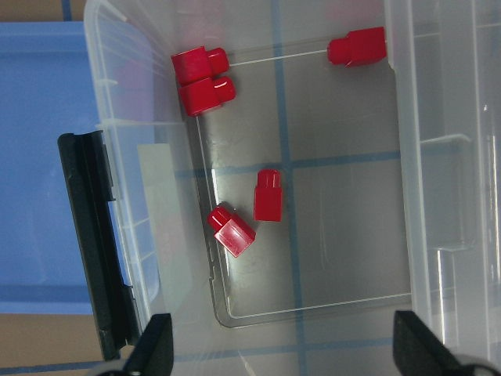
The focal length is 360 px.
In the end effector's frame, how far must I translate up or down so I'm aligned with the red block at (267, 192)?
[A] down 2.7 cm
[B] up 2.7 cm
B
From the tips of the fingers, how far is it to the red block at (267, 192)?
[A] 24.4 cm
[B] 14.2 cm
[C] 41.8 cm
A
